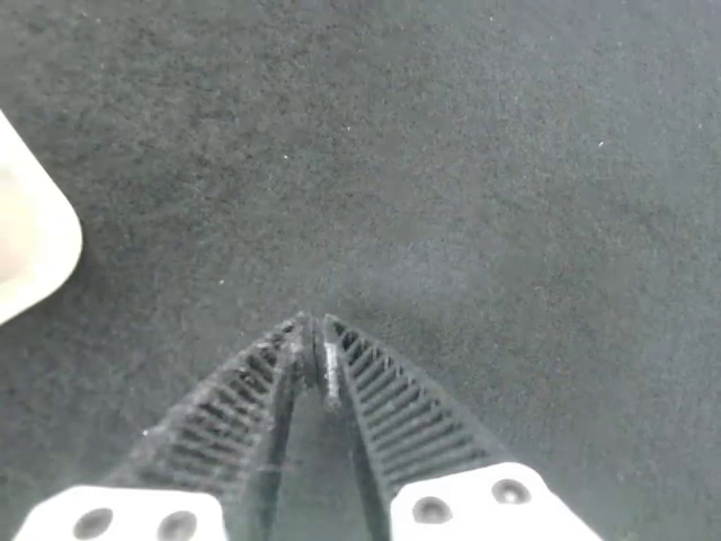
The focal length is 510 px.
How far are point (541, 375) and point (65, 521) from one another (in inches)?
5.47

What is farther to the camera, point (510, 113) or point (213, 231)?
point (510, 113)

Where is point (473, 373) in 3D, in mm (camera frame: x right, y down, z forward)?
(38, 35, 162)

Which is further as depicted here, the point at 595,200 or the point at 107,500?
the point at 595,200

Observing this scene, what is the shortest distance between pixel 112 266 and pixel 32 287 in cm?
2.0

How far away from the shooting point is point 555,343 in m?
0.170

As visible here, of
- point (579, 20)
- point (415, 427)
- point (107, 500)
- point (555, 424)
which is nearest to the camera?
point (107, 500)

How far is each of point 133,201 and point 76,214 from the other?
15 millimetres

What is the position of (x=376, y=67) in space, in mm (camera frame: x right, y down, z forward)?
(8, -66, 173)

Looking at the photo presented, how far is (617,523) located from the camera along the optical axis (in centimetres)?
16.4

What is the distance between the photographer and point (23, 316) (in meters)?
0.137

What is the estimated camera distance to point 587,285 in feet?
0.577

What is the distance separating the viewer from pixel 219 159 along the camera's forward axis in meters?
0.156

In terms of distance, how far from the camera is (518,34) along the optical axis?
0.188 metres

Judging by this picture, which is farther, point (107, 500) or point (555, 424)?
point (555, 424)

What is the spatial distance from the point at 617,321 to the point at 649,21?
0.398ft

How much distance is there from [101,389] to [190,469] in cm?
6.7

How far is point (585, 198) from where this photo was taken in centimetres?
18.1

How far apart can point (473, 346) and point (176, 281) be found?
0.305ft

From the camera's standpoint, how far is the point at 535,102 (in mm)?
184

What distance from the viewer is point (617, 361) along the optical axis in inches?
6.83

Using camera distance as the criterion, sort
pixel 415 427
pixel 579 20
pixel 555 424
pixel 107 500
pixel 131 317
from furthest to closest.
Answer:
pixel 579 20
pixel 555 424
pixel 131 317
pixel 415 427
pixel 107 500

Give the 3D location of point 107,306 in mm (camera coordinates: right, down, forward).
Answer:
(-68, 12, 142)
